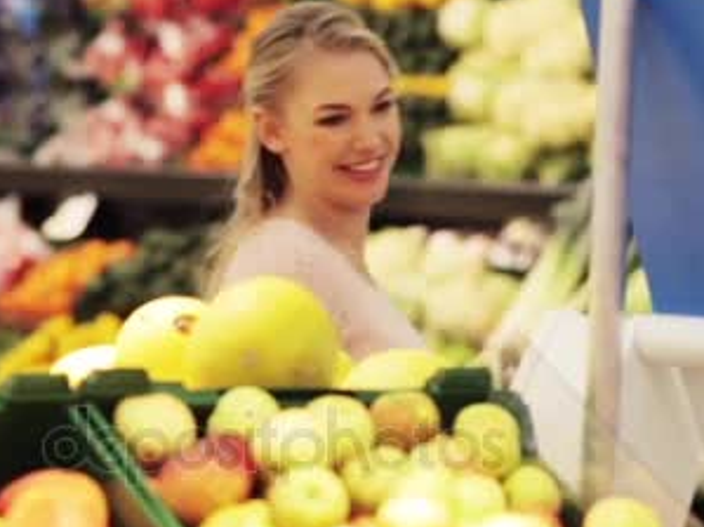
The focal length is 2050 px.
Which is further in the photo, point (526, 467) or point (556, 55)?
point (556, 55)

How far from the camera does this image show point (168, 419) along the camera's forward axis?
2.06 meters

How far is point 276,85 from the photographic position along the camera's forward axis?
12.9 ft

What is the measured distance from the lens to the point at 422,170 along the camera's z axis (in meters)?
5.77

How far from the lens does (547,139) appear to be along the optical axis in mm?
5613

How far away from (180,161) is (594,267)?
407 centimetres

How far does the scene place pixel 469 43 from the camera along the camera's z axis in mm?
5747

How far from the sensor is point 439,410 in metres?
2.22

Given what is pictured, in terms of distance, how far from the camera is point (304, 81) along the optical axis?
3922 millimetres

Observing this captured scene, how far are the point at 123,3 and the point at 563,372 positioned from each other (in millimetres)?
4099

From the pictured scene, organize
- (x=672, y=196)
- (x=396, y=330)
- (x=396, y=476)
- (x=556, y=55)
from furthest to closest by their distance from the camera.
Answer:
1. (x=556, y=55)
2. (x=396, y=330)
3. (x=672, y=196)
4. (x=396, y=476)

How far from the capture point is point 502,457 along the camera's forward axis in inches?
81.7

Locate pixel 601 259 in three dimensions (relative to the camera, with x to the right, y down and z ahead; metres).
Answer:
(0.27, 0.00, 2.22)

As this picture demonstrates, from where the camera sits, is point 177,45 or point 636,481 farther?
point 177,45

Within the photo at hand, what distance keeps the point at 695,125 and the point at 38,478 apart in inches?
35.6

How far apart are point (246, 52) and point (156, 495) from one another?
4268 millimetres

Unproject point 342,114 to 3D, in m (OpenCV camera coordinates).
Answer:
(-0.02, -0.29, 3.91)

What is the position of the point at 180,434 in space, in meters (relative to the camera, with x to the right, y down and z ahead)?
(-0.17, 0.17, 2.05)

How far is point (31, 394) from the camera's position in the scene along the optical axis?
2.07 metres

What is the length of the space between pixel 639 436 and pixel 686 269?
0.22 metres

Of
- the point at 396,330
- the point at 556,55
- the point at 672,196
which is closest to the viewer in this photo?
the point at 672,196

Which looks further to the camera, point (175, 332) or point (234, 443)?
point (175, 332)

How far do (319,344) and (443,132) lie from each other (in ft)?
10.9
